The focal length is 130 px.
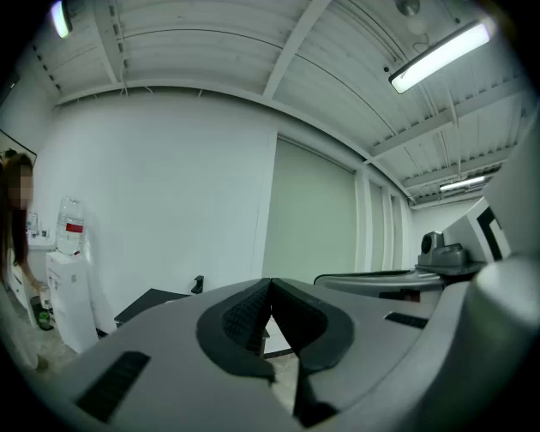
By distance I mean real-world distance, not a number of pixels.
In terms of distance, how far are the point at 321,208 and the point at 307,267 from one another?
0.783 m

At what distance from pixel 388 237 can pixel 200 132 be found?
3.657 metres

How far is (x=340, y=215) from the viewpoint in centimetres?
179.8

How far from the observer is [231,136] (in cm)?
114.1

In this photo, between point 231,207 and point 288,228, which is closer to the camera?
point 231,207

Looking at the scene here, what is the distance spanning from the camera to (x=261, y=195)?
116.7 cm

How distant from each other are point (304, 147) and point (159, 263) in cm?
212.8

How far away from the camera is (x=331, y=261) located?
1595 millimetres

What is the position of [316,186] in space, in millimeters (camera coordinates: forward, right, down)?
(1690, 638, -406)

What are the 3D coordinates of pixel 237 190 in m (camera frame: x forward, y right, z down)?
(1.087, -0.285, -0.219)

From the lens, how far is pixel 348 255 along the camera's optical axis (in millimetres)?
1759

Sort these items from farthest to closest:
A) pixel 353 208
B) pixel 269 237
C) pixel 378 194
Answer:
1. pixel 378 194
2. pixel 353 208
3. pixel 269 237

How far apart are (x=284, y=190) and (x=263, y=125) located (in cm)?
79.6

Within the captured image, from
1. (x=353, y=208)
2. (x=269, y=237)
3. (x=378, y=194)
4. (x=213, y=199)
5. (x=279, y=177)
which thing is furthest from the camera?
(x=378, y=194)

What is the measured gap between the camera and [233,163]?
1.111m

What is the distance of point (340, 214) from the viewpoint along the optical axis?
180.1 centimetres

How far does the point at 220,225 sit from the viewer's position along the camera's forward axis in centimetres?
99.8

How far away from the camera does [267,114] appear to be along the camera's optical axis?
1.354 meters

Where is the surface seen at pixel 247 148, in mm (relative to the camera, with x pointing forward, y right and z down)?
(1181, -223, -664)

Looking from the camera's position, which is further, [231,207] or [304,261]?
[304,261]

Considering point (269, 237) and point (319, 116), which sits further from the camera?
point (319, 116)

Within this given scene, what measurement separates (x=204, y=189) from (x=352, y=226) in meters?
2.122

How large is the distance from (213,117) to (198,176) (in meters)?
0.711
